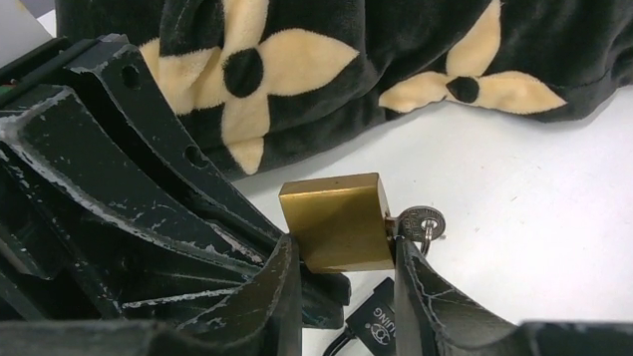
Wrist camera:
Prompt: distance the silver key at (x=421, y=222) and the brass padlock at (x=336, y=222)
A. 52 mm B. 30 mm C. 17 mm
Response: B.

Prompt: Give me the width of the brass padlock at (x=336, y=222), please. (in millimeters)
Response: 30 mm

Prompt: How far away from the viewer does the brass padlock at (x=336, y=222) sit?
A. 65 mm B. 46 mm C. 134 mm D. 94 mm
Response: C.

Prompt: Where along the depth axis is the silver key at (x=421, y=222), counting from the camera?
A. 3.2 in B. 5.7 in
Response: B.

